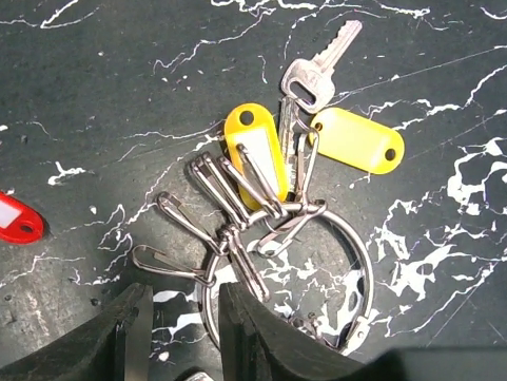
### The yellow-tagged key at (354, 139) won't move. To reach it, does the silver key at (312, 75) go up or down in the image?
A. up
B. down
B. down

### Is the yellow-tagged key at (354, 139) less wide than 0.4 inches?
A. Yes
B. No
B. No

